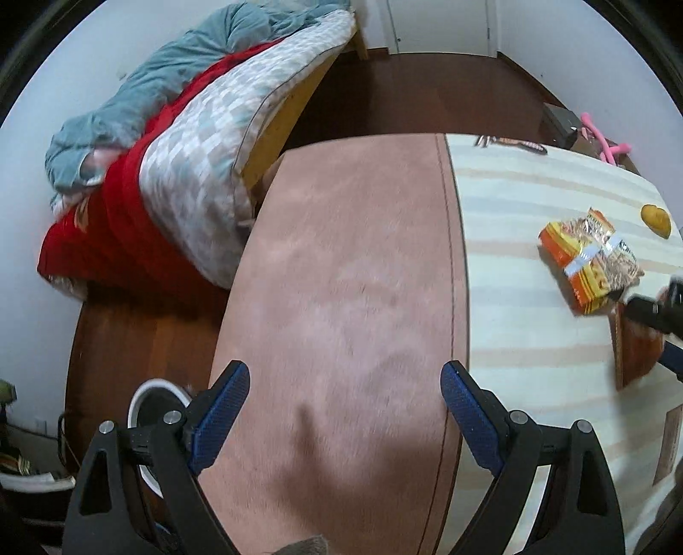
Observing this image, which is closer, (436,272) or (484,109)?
(436,272)

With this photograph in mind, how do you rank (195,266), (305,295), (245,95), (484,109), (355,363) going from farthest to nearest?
1. (484,109)
2. (195,266)
3. (245,95)
4. (305,295)
5. (355,363)

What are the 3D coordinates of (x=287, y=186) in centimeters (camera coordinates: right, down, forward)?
(-6.1, -10.8, 25.8)

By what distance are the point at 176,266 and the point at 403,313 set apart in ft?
1.651

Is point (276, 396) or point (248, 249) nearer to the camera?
point (276, 396)

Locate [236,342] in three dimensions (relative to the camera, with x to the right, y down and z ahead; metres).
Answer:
(-0.088, 0.043, 0.198)

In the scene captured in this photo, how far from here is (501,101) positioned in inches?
36.96

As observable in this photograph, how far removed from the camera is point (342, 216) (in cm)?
22.3

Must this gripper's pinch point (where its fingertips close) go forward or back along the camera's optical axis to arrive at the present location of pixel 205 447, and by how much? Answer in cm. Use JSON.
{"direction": "back", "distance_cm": 6.6}

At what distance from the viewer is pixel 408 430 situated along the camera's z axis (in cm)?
14.5

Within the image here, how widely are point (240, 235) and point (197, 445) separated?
36.0cm

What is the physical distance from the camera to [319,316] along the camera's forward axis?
190 millimetres

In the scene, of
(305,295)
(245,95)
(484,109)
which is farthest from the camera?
(484,109)

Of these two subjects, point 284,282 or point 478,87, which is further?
point 478,87

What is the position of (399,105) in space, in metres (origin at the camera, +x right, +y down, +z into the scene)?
(0.268, -0.896, 1.033)

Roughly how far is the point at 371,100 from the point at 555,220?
1304mm

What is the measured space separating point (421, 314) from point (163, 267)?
53.7 cm

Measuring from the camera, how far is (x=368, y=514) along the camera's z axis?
125 millimetres

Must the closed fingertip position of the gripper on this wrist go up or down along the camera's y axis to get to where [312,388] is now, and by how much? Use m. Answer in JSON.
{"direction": "down", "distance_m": 0.033}

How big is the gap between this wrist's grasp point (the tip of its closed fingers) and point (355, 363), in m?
0.044

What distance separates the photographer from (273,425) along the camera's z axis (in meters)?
0.165

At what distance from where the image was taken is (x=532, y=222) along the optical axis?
17.8 centimetres

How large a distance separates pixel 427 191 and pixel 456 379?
173 millimetres

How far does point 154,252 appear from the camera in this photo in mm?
430

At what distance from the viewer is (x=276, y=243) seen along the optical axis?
9.00 inches

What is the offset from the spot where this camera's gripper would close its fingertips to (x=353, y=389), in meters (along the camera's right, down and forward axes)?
(0.006, 0.031, 0.034)

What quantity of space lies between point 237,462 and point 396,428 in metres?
0.123
